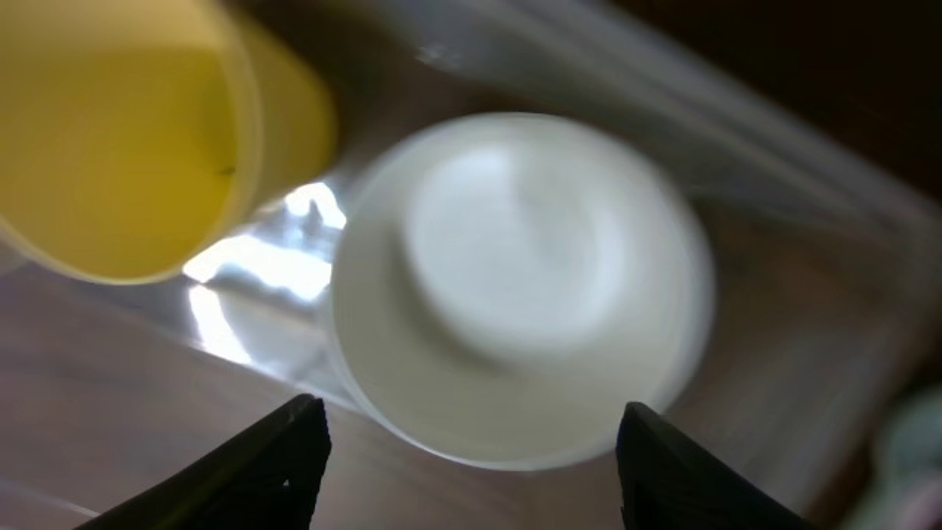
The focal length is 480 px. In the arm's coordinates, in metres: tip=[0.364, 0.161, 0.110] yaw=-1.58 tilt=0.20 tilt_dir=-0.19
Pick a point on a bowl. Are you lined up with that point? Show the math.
Bowl: at (515, 287)
Where the gripper would land: (458, 277)
Error right in the picture: about 0.025 m
Error up in the picture: about -0.004 m
Picture right, in the arm's axes = (cos(yaw), sin(yaw)) = (cos(-1.58), sin(-1.58)) = (-0.009, -1.000)
Picture up, in the arm's axes = (-sin(yaw), cos(yaw)) = (1.000, -0.009)
Move = error right * picture right + error up * picture up = 0.025 * (-0.009, -1.000) + (-0.004) * (1.000, -0.009) = (-0.004, -0.025) m
Goal = tip + move = (0.364, 0.161) + (-0.004, -0.025) = (0.360, 0.136) m
Distance to move = sqrt((-0.004)^2 + (-0.025)^2) = 0.025 m
Lined up (within 0.02 m)? 0.025 >= 0.02, so no
